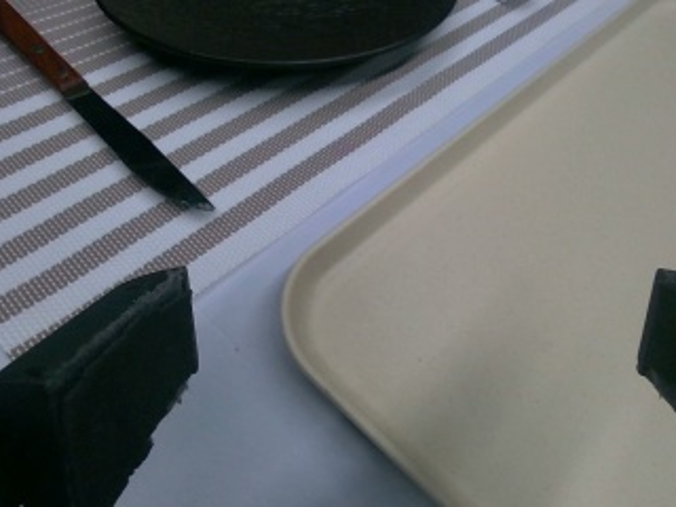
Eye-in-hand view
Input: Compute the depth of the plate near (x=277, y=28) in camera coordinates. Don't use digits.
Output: Ten inches.
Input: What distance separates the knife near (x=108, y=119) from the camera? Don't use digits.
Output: Nine inches.
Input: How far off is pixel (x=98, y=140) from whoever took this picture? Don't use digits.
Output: Nine inches.
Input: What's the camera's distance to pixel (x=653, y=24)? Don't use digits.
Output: Eleven inches.
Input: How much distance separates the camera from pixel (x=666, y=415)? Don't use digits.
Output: Six inches.
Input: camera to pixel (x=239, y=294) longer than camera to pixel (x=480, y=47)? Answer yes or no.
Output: No.
